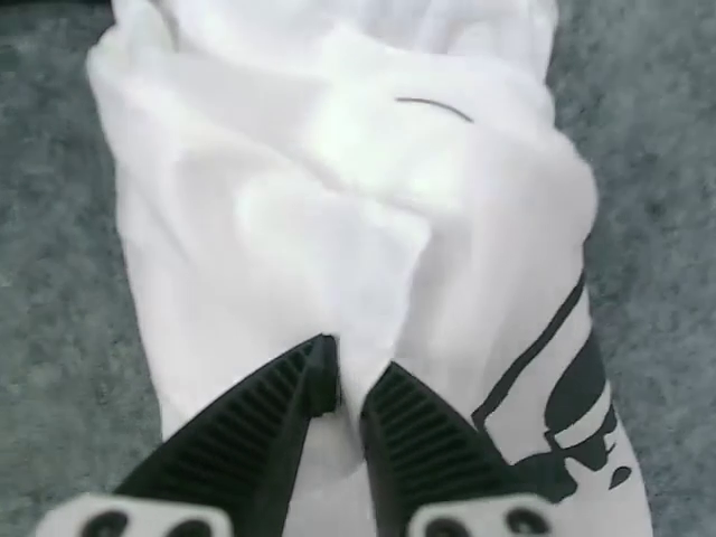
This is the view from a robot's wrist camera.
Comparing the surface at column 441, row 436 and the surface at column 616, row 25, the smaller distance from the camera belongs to the surface at column 441, row 436.
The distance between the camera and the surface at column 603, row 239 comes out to 15.1 centimetres.
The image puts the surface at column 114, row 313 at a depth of 13.7 centimetres.
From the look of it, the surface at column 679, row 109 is 14.3 centimetres from the camera.
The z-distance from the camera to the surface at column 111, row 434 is 14.7 centimetres.
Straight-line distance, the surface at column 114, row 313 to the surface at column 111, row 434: 3.8 centimetres.
